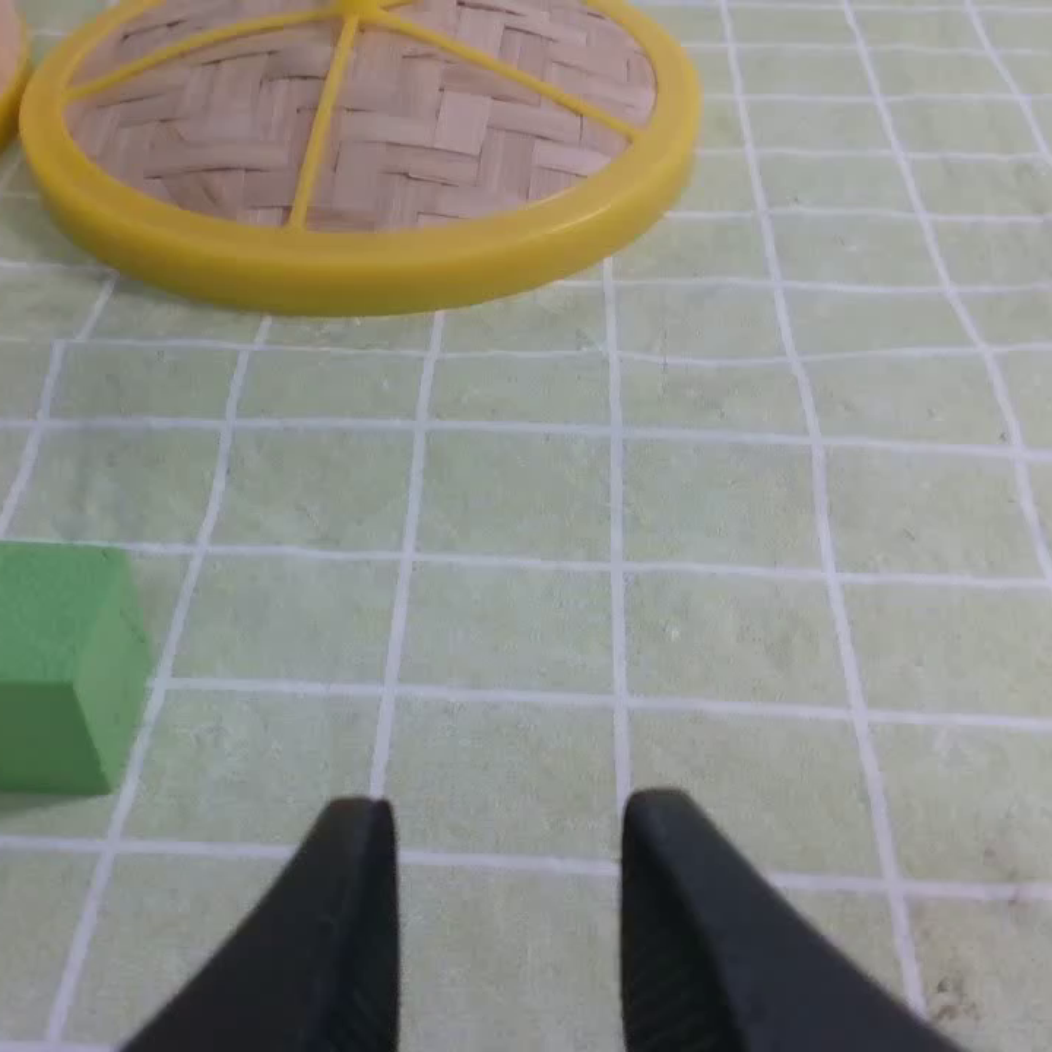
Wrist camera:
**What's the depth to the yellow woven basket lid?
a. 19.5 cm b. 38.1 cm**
b

